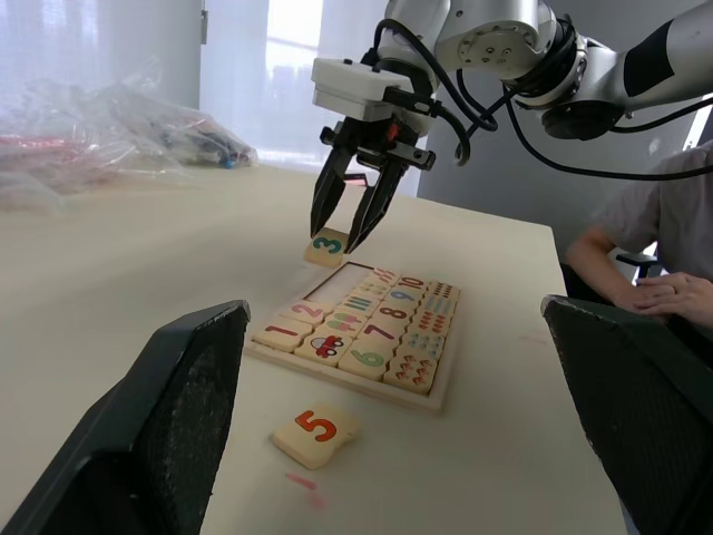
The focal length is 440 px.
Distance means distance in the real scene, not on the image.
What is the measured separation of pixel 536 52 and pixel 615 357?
34.2 centimetres

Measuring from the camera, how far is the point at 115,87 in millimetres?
685

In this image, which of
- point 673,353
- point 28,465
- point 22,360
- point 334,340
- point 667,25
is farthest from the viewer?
point 667,25

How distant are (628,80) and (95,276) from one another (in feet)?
1.508

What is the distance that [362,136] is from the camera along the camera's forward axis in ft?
1.097

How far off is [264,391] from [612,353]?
18.8cm

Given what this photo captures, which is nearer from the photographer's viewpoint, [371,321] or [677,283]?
[371,321]

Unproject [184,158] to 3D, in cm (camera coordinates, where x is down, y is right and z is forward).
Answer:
(-18.9, -30.1, 76.8)

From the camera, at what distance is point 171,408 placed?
6.2 cm

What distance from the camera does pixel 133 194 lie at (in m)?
0.547

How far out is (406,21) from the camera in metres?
0.311

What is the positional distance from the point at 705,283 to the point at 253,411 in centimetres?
78.6

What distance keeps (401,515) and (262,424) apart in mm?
76

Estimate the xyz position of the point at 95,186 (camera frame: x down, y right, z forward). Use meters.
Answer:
(-0.098, -0.320, 0.535)

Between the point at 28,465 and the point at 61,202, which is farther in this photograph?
the point at 61,202

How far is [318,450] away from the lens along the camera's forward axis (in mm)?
195

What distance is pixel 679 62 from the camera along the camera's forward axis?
335 millimetres

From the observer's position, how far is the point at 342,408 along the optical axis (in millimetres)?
231

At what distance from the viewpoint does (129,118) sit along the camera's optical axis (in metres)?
0.676

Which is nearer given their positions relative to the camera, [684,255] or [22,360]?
[22,360]

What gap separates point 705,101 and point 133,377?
476 millimetres

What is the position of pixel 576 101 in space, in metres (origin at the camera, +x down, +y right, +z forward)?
(-0.147, 0.197, 0.387)

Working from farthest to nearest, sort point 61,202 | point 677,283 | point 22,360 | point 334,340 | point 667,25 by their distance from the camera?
point 677,283 → point 61,202 → point 667,25 → point 334,340 → point 22,360
